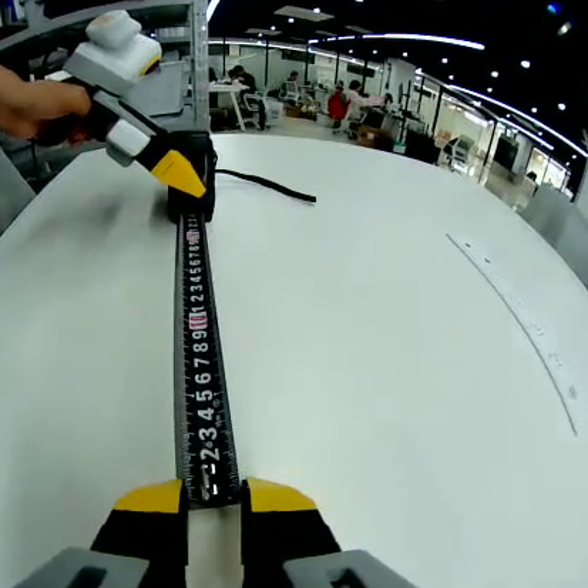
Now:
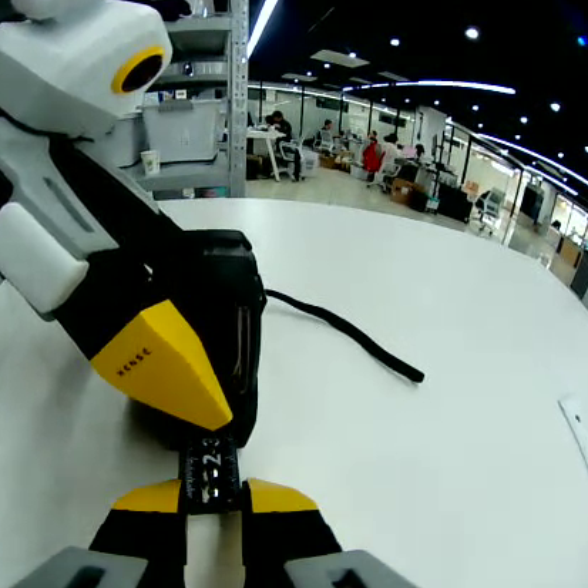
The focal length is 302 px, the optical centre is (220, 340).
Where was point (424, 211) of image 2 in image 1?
[392, 152]
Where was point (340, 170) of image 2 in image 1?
[307, 118]
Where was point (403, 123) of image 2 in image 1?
[371, 73]
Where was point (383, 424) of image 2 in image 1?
[287, 218]
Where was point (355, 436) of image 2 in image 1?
[269, 220]
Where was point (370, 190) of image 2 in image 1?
[336, 136]
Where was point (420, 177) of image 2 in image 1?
[387, 123]
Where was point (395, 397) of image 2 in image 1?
[296, 210]
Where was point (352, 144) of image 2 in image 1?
[318, 93]
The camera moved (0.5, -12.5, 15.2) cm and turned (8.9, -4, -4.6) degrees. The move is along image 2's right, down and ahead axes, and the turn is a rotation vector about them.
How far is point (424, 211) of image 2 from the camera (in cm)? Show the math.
In image 1: (392, 152)
Lens distortion: too large to triangulate
Depth by eye ≈ 334.3 cm
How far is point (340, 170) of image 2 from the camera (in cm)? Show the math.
In image 1: (307, 118)
Lens distortion: too large to triangulate
Depth by eye ≈ 459.8 cm
